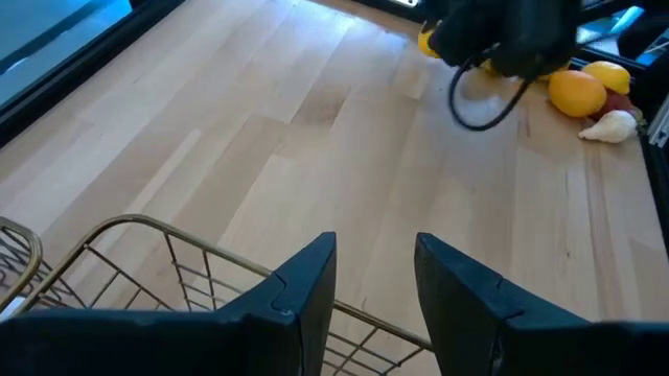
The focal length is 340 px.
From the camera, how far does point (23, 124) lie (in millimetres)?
355

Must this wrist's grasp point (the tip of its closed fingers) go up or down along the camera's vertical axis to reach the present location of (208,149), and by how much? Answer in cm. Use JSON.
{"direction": "up", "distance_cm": 6.6}

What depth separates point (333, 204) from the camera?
1.199 feet

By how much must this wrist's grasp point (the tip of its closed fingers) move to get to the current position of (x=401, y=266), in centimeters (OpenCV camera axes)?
(5.4, 5.6, 22.9)

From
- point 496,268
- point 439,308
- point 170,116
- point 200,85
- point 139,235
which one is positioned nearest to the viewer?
point 439,308

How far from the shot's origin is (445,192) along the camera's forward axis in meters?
0.396

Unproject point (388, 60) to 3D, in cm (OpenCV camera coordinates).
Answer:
(7.7, -20.1, 51.5)

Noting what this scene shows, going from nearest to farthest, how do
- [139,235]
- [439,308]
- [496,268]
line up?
[439,308], [139,235], [496,268]

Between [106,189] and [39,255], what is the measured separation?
0.587 feet

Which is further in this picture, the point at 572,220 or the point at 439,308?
the point at 572,220

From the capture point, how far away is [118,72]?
41.8 centimetres

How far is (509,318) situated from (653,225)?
0.517m

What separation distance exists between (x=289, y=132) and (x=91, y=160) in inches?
8.26

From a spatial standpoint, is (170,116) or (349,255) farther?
(170,116)

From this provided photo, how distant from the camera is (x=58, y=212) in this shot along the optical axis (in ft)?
1.033

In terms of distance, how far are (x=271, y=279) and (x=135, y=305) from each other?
27.4 centimetres

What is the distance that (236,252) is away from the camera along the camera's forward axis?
322 millimetres

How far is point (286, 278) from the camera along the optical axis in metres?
0.073

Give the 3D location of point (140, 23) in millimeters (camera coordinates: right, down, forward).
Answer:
(-270, -230, 459)

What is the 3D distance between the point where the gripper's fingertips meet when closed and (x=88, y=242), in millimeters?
170

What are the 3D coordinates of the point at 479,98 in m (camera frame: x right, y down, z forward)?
(0.210, -0.138, 0.499)

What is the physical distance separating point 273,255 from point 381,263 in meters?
0.106

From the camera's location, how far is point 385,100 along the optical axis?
1.525 feet

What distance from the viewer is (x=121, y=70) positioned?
1.379 ft

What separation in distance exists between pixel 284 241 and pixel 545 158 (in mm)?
364

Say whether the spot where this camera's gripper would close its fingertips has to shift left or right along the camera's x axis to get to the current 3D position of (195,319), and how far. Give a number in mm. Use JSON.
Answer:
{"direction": "left", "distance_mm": 25}

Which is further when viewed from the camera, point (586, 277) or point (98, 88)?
point (98, 88)
